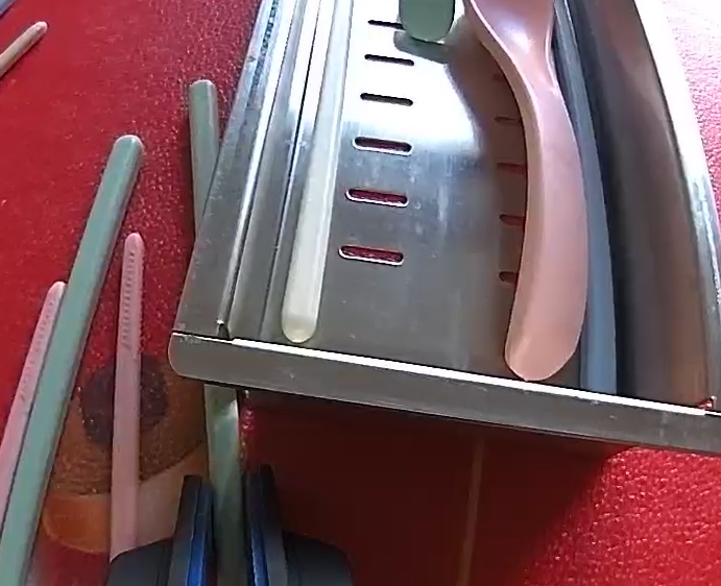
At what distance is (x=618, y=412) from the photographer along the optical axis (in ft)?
0.312

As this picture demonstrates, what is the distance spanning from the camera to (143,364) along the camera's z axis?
13.4 centimetres

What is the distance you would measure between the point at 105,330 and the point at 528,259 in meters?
0.094

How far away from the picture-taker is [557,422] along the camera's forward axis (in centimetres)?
9.4

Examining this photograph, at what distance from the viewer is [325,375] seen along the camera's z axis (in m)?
0.094

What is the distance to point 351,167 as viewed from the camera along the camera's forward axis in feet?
0.521

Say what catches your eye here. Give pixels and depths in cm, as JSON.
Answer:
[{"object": "cream chopstick", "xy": [306, 239], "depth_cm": 14.4}, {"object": "pink spoon", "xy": [549, 148], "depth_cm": 14.1}, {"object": "loose green chopstick", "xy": [69, 343], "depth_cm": 13.0}, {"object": "blue chopstick", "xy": [600, 322], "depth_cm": 13.9}]

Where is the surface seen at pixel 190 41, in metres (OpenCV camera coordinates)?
(-0.048, -0.076, 0.178)

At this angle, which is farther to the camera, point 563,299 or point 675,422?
point 563,299

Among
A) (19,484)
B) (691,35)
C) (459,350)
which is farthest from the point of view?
(691,35)

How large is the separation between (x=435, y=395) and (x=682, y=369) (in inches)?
2.04

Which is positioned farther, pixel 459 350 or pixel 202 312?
pixel 459 350

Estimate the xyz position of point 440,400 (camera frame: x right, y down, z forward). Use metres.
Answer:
(0.012, 0.016, 0.094)

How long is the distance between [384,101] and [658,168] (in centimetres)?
7.5

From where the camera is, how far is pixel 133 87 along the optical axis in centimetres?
16.9

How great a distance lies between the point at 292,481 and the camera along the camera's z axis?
0.413 ft

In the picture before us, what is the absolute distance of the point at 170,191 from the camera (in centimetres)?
15.4

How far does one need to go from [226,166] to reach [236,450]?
5.6 cm
